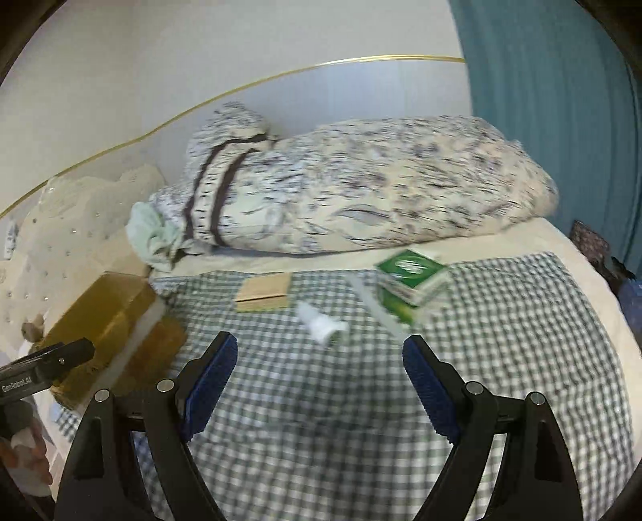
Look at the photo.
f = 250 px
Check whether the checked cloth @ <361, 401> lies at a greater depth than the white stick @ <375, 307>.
no
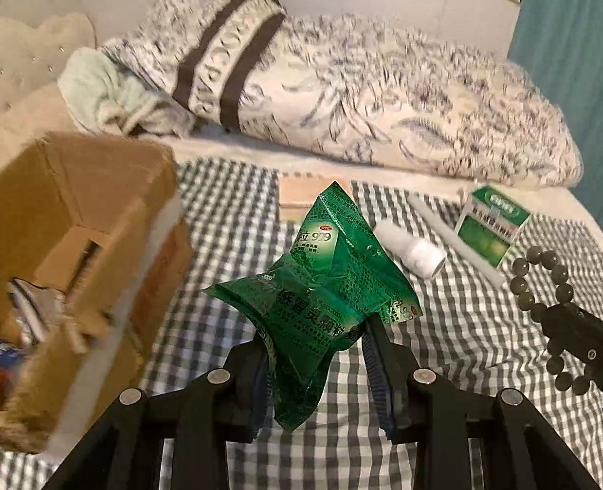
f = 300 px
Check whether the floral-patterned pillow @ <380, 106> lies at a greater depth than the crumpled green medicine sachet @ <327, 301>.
yes
